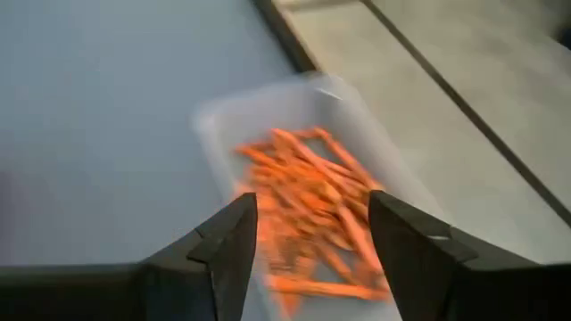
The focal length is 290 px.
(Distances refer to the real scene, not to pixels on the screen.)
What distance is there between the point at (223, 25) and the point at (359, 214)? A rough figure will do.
1 foot
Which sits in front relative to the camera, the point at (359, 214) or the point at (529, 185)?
the point at (359, 214)
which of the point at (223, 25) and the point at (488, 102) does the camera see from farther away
the point at (488, 102)
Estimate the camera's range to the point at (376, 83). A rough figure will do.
5 feet
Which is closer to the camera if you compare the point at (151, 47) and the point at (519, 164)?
the point at (151, 47)
